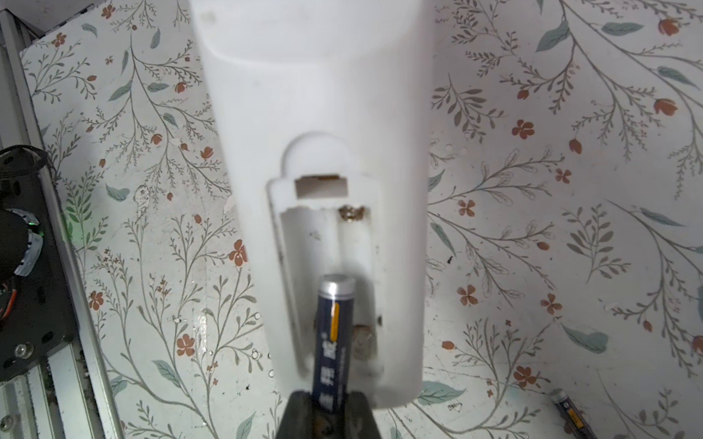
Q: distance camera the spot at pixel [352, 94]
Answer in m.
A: roughly 0.067 m
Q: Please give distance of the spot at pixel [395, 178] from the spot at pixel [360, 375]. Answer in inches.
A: roughly 2.2 in
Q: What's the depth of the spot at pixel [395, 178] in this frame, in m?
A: roughly 0.074 m
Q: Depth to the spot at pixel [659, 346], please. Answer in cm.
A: roughly 23.3 cm
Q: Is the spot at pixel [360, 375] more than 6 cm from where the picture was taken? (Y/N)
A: Y
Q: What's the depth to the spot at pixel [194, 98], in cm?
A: roughly 32.5 cm
